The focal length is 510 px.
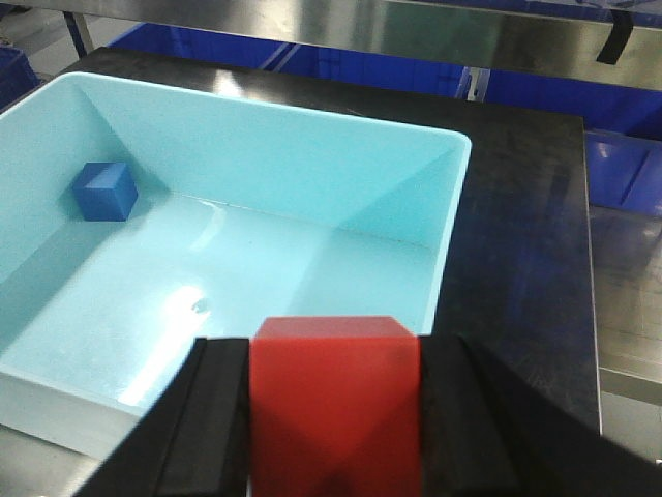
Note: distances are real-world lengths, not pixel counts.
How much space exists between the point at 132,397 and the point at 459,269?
24.8cm

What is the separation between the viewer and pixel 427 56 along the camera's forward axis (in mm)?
553

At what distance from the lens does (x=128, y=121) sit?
42.0 centimetres

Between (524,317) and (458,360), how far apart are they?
0.297m

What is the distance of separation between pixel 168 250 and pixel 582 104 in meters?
1.209

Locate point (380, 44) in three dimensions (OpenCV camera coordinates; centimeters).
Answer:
(5.2, -20.3, 55.8)

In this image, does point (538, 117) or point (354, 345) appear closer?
point (354, 345)

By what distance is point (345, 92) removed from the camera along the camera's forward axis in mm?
616

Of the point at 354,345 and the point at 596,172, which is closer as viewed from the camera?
the point at 354,345

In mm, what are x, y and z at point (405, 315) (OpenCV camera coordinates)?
(52, 60, 362)

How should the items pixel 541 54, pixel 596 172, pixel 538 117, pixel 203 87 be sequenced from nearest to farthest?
1. pixel 541 54
2. pixel 538 117
3. pixel 203 87
4. pixel 596 172

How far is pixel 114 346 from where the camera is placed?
0.342 m

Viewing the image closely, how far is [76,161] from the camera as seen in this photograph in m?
0.424

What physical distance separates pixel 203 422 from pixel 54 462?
0.854ft

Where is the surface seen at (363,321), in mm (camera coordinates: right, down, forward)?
(7, 20, 112)

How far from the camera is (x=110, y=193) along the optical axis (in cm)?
41.1

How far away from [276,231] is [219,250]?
49 mm

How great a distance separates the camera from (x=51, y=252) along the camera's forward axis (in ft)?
1.329

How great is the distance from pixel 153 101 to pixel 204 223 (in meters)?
0.104

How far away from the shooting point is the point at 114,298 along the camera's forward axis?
37.1 cm

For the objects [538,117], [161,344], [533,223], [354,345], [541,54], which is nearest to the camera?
[354,345]

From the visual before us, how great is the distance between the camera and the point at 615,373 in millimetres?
803

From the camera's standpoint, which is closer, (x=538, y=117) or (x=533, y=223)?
(x=533, y=223)
